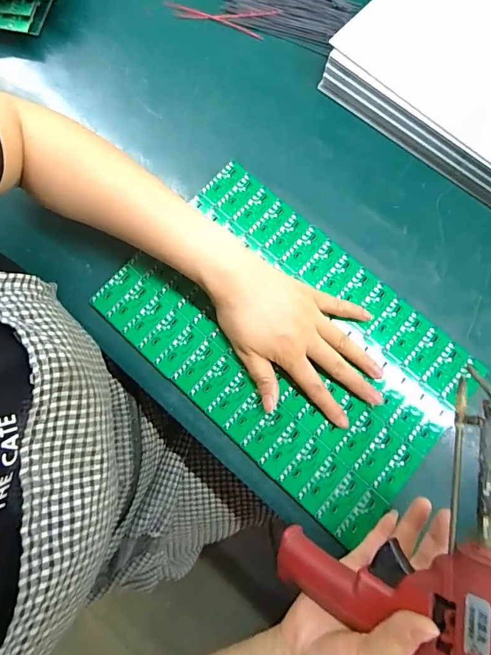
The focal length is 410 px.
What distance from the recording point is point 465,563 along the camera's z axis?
254 mm

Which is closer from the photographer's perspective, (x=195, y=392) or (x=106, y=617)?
(x=195, y=392)

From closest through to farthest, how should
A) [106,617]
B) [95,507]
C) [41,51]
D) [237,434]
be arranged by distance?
[95,507], [237,434], [41,51], [106,617]

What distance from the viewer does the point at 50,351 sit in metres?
0.23

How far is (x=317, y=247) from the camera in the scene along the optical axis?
0.38m

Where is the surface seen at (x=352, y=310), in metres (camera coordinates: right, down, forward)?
(0.091, -0.016, 0.359)

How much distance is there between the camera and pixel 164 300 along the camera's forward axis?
36.3cm

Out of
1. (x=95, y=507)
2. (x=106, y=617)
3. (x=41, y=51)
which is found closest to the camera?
(x=95, y=507)

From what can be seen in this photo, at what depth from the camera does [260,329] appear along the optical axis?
1.086 ft

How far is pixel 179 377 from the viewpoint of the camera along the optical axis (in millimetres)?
355

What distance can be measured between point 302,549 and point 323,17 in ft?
1.65

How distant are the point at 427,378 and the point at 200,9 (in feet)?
1.44

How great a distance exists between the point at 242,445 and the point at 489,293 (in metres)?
0.26

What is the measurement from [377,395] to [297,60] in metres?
0.34

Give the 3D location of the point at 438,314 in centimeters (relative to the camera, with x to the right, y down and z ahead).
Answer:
(17.4, -1.4, 38.3)

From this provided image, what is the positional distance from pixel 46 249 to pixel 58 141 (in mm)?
113

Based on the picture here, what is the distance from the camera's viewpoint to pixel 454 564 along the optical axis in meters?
0.26

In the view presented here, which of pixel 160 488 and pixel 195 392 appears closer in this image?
pixel 195 392

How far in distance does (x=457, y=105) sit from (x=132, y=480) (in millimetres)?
587

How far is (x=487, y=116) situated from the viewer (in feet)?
1.68

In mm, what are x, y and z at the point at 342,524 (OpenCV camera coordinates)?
(76, 156, 348)

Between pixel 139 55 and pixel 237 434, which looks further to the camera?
pixel 139 55

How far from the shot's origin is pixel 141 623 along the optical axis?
3.092 ft
